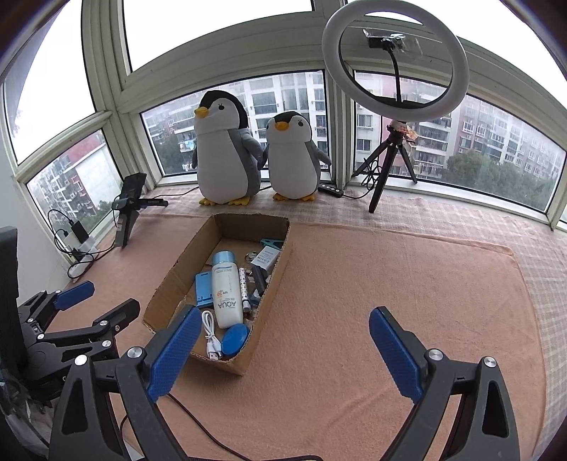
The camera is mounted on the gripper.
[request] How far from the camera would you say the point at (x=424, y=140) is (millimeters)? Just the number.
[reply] 446
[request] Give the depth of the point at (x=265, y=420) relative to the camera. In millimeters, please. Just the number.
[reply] 210
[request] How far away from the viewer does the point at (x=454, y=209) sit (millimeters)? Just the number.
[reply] 448
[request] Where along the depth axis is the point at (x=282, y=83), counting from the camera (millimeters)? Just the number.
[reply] 434
